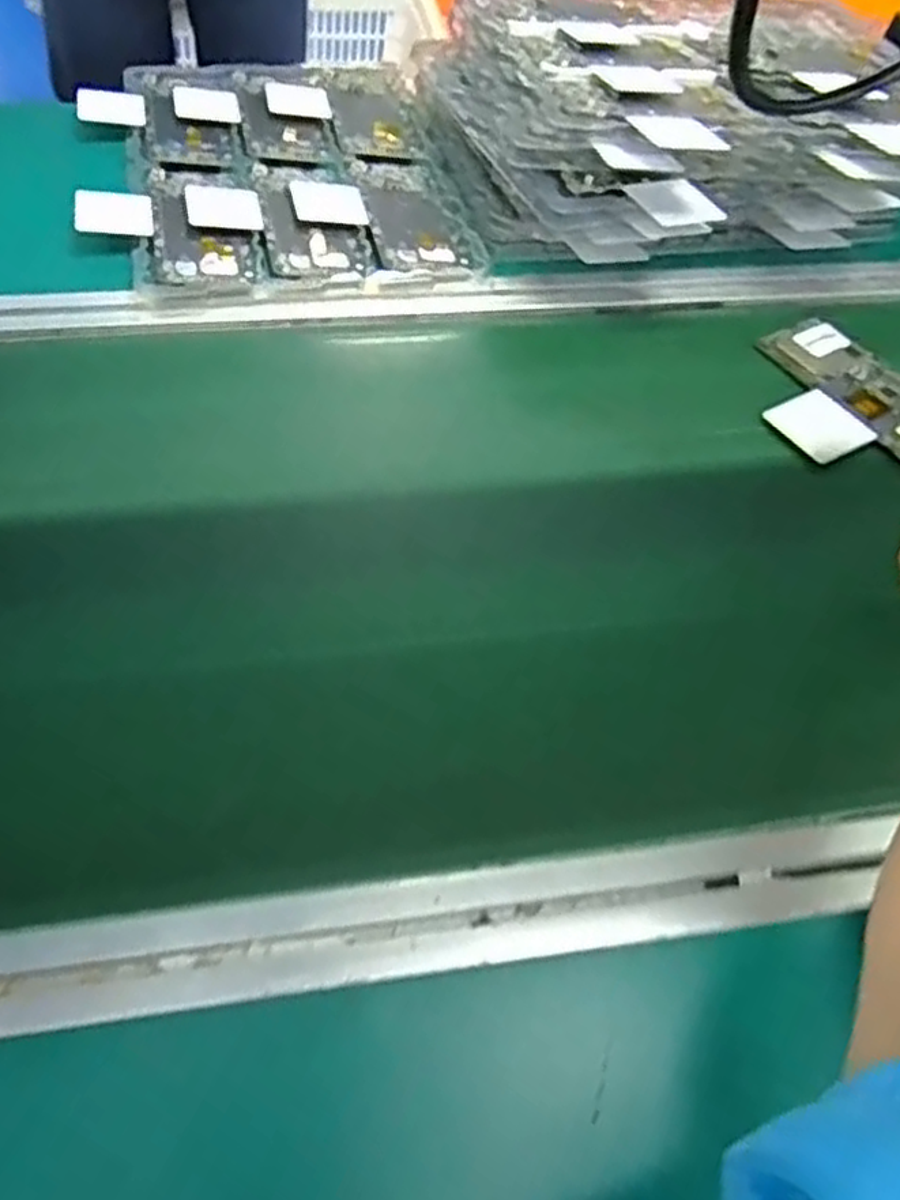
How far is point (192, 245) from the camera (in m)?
0.661
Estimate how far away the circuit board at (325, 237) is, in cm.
68.2
